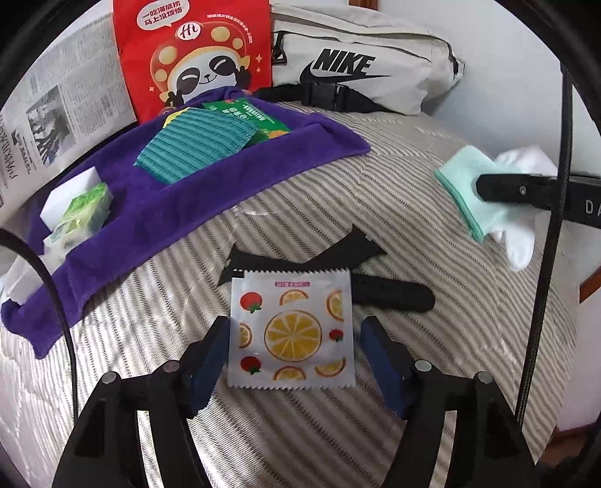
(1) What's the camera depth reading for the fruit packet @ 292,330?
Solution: about 4.6 in
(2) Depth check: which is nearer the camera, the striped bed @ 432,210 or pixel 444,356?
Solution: pixel 444,356
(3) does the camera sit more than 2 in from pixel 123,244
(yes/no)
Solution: yes
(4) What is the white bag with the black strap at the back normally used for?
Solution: Carrying personal belongings
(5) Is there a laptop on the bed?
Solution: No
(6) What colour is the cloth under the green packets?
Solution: Purple
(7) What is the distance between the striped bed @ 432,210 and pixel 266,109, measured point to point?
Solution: about 8.2 in
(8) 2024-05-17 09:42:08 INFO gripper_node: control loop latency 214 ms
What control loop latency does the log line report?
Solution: 214 ms
